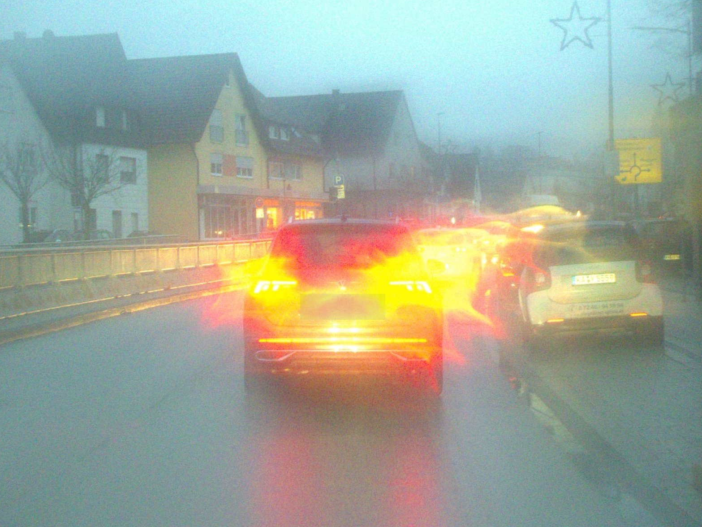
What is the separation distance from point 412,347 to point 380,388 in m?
0.44

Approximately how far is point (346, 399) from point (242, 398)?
889 millimetres

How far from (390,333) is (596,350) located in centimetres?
599

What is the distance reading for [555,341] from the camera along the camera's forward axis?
1836cm

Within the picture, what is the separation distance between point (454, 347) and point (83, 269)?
635 inches

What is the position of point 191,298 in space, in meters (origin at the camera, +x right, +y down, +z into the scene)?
(-1.35, 0.29, 13.07)

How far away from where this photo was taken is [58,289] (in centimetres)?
2577

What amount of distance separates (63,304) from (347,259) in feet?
46.1

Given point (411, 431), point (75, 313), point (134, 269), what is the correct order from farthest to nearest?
point (134, 269) → point (75, 313) → point (411, 431)

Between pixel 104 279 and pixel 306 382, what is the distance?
54.1 feet

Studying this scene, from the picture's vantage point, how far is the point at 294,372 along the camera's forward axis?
1294 centimetres

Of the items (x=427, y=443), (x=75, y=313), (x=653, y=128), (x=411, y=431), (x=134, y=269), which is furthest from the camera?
(x=653, y=128)

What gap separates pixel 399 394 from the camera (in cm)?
1299

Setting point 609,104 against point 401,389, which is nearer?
point 401,389

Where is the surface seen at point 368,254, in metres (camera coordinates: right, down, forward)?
(0.15, -0.08, 13.01)

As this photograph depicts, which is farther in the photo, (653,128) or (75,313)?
(653,128)

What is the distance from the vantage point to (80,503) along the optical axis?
848 cm

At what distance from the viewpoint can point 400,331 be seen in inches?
510

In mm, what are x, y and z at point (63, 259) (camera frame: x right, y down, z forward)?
(-5018, -73, 26823)

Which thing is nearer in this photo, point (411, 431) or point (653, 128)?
point (411, 431)

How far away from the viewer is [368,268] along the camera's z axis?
13.0 meters

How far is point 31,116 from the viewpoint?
7433 centimetres

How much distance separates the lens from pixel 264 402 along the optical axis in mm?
12981
